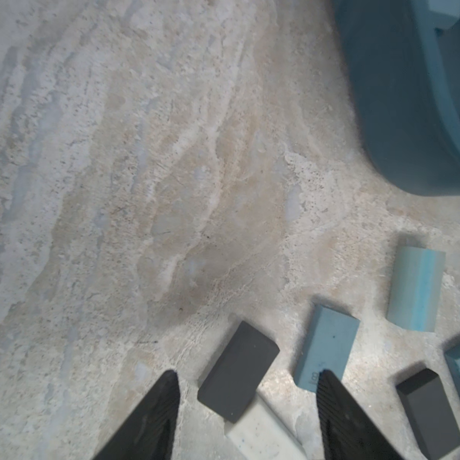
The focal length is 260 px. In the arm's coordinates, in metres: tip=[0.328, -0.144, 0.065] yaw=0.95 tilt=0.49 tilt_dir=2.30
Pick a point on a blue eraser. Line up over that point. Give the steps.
Blue eraser: at (332, 328)
Going straight down, the gripper lands at: (240, 335)
Error right in the picture ≈ 0.051 m
Error up in the picture ≈ 0.002 m
Picture right, in the arm's axes = (cos(yaw), sin(yaw)) = (cos(0.95), sin(0.95)) = (0.582, 0.813)
Picture up, in the arm's axes = (-sin(yaw), cos(yaw)) = (-0.813, 0.582)
Move = error right * picture right + error up * picture up = 0.051 * (0.582, 0.813) + 0.002 * (-0.813, 0.582) = (0.028, 0.043) m
New position = tip + move = (0.328, -0.144) + (0.028, 0.043) = (0.356, -0.101) m
Length of the move = sqrt(0.028^2 + 0.043^2) = 0.051 m
Already lined up (within 0.02 m)? 0.051 >= 0.02, so no
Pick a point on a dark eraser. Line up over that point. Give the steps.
Dark eraser: at (248, 355)
Going straight down, the gripper lands at: (240, 335)
Error right in the picture ≈ 0.004 m
Error up in the picture ≈ -0.011 m
Picture right, in the arm's axes = (cos(yaw), sin(yaw)) = (cos(0.95), sin(0.95)) = (0.582, 0.813)
Picture up, in the arm's axes = (-sin(yaw), cos(yaw)) = (-0.813, 0.582)
Move = error right * picture right + error up * picture up = 0.004 * (0.582, 0.813) + (-0.011) * (-0.813, 0.582) = (0.011, -0.003) m
New position = tip + move = (0.328, -0.144) + (0.011, -0.003) = (0.339, -0.147) m
Length of the move = sqrt(0.011^2 + (-0.003)^2) = 0.011 m
Already lined up (within 0.02 m)? 0.011 < 0.02, so yes
